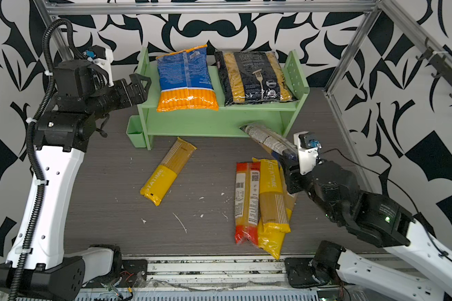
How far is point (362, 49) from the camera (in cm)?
106.1
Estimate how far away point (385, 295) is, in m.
0.568
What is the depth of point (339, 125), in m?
1.151
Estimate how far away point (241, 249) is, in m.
0.790
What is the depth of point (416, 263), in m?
0.443
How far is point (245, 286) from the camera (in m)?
0.733
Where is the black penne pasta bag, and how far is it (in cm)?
(254, 77), 80.2 cm
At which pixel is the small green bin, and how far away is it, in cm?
(134, 130), 105.3 cm
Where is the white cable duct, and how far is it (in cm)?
(197, 300), 71.3 cm
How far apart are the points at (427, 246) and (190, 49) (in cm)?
77.2
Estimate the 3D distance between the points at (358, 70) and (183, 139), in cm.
77.4
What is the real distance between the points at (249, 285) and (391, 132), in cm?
68.9
